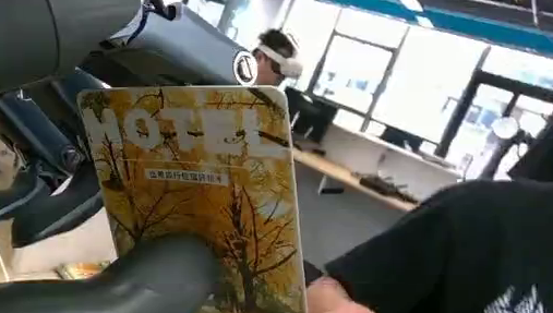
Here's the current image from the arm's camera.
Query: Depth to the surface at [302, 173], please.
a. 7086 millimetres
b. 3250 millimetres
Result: b.
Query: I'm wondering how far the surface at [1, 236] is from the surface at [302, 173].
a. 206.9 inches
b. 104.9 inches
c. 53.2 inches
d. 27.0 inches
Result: b.
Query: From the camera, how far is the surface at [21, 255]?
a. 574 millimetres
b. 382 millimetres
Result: a.
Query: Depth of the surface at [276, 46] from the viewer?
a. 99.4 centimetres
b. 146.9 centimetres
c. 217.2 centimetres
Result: c.
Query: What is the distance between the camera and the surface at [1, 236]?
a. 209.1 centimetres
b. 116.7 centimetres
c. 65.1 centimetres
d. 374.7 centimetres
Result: c.
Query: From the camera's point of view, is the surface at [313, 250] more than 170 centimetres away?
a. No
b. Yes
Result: b.
